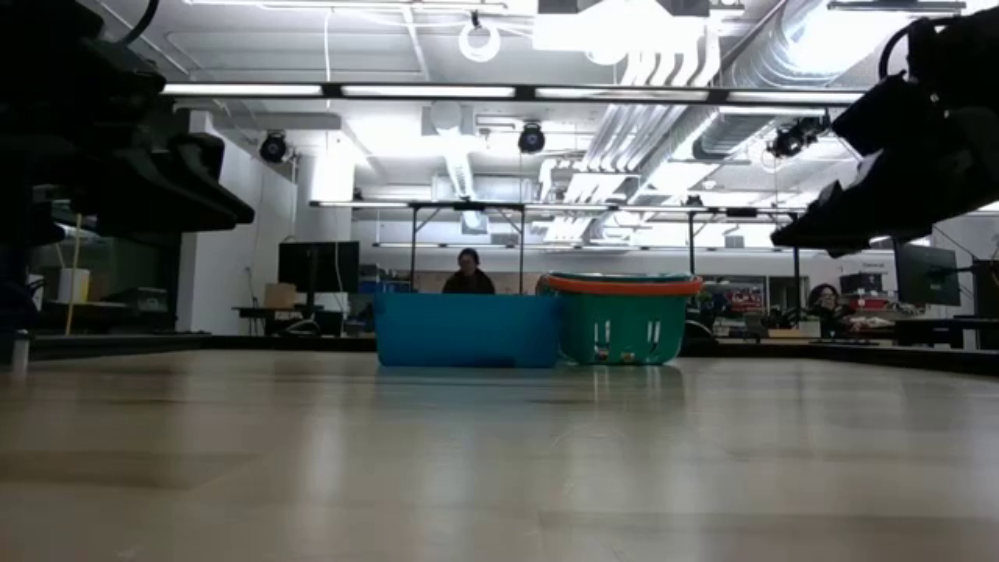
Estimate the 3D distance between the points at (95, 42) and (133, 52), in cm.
2.7
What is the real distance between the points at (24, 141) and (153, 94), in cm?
10.6
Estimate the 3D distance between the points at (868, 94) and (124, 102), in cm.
52.7
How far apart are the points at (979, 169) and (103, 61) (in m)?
0.53
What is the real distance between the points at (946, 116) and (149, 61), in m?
0.51
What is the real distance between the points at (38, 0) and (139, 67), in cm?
8.3
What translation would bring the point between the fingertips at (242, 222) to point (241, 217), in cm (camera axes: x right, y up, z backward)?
-0.6, 0.4, -0.9
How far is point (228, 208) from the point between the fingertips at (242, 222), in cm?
2.0
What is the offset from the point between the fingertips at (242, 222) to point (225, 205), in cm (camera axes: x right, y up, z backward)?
-1.7, 1.4, -0.8
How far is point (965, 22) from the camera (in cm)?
36.7
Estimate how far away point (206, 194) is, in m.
0.38
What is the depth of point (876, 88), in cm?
37.6
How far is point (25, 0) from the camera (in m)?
0.34
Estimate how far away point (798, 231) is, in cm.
37.4
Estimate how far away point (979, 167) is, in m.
0.29
